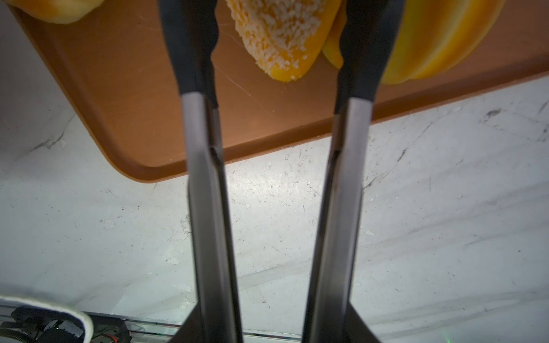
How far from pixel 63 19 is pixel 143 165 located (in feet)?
0.35

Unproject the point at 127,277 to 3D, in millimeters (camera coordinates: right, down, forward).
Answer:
(-196, 143, 264)

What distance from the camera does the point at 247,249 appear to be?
0.22 m

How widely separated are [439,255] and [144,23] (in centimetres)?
32.7

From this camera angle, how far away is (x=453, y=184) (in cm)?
16.8

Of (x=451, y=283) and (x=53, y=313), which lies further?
(x=53, y=313)

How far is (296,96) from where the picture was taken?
14.8 cm

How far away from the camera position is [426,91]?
0.454 ft

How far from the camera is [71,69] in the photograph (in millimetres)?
154

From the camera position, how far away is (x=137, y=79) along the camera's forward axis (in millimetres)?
153

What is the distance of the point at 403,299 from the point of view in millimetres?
230

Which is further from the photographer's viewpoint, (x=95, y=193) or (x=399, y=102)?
(x=95, y=193)

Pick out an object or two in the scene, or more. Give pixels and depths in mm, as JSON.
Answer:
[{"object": "tray", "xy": [133, 103], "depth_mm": 161}]

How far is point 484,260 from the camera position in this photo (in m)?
0.20

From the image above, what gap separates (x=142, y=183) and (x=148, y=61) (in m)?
0.11

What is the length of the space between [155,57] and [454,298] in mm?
379

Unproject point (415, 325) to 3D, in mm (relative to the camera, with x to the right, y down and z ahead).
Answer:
(185, 190, 246)

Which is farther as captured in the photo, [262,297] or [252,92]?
[262,297]
